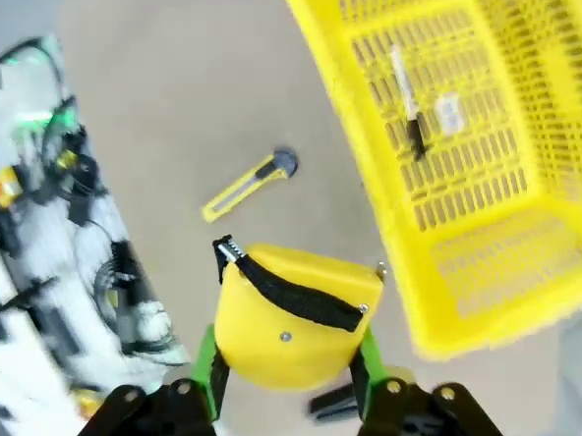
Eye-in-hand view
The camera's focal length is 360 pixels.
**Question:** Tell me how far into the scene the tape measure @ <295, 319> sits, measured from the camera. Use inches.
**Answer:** 4.6 in.

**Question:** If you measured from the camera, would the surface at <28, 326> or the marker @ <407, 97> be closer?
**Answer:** The marker @ <407, 97>.

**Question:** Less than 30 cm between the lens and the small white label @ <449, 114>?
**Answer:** No.

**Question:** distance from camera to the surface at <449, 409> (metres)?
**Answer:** 0.084 m.

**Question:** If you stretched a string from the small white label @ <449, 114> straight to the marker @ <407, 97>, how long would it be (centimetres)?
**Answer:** 5.9 cm.

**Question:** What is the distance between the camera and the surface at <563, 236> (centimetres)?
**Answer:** 29.8 cm.

